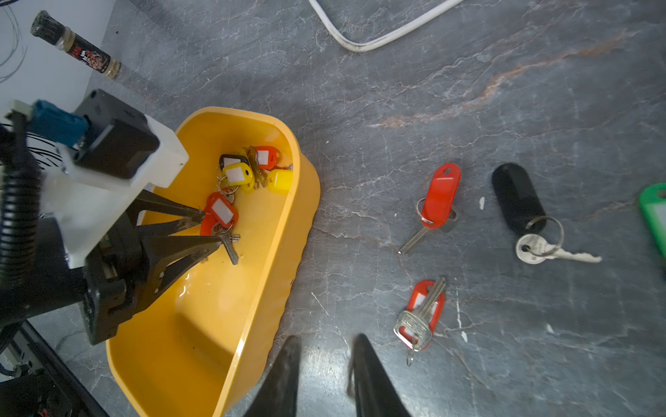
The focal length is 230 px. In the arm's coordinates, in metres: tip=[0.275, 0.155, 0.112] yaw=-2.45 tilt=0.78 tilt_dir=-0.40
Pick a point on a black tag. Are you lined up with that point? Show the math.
Black tag: at (517, 198)
Spot straight below the gripper: (381, 301)
Error right in the picture ≈ 0.097 m
Error up in the picture ≈ 0.070 m
Picture right, in the arm's axes = (cos(yaw), sin(yaw)) = (cos(-2.45), sin(-2.45)) = (-0.770, -0.638)
Picture up, in the arm's axes = (-sin(yaw), cos(yaw)) = (0.638, -0.770)
Move = error right × picture right + error up × picture up = 0.097 × (-0.770, -0.638) + 0.070 × (0.638, -0.770) = (-0.030, -0.116) m
Goal = tip + move = (0.275, 0.155) + (-0.030, -0.116) = (0.245, 0.039) m
Length of the move = √((-0.030)² + (-0.116)²) = 0.120 m
Lined up (within 0.02 m)? 0.120 ≥ 0.02, so no
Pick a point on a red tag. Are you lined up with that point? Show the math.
Red tag: at (440, 196)
Spot straight below the gripper: (381, 301)
Error right in the picture ≈ 0.049 m
Error up in the picture ≈ 0.074 m
Picture right, in the arm's axes = (cos(yaw), sin(yaw)) = (cos(-2.45), sin(-2.45)) = (-0.770, -0.638)
Picture up, in the arm's axes = (-sin(yaw), cos(yaw)) = (0.638, -0.770)
Move = error right × picture right + error up × picture up = 0.049 × (-0.770, -0.638) + 0.074 × (0.638, -0.770) = (0.009, -0.088) m
Goal = tip + move = (0.275, 0.155) + (0.009, -0.088) = (0.284, 0.067) m
Length of the move = √(0.009² + (-0.088)²) = 0.088 m
Lined up (within 0.02 m)? 0.088 ≥ 0.02, so no
